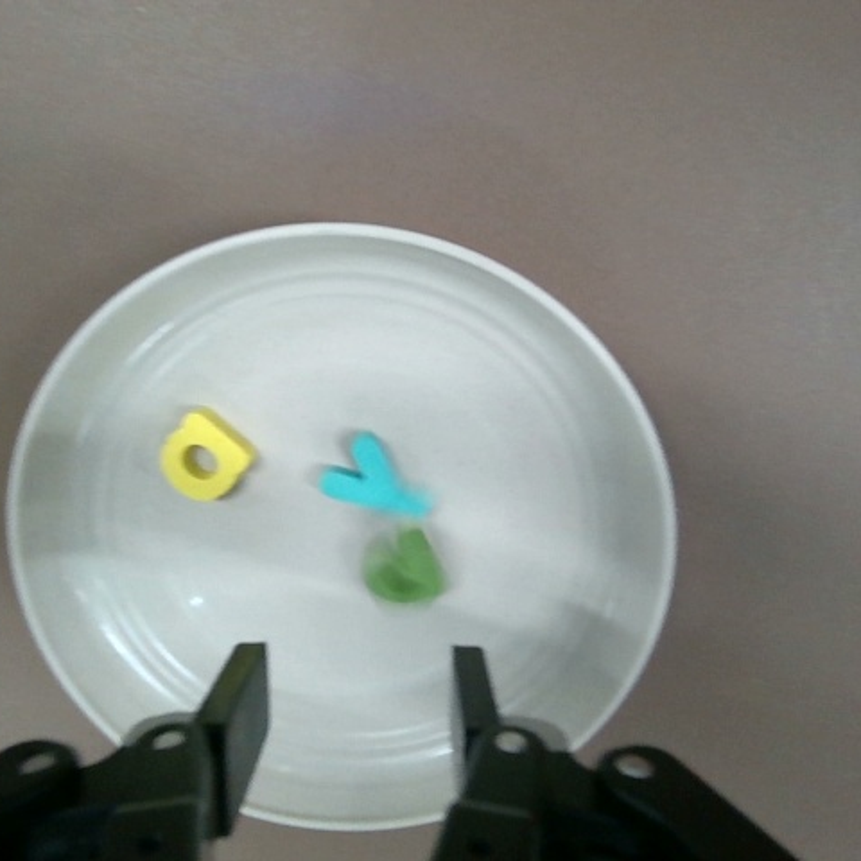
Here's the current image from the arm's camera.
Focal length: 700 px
the dark green letter at (404,565) width: 2.5 centimetres.
Distance (the yellow letter at (208,454), the beige plate at (547,377)): 10.8 centimetres.
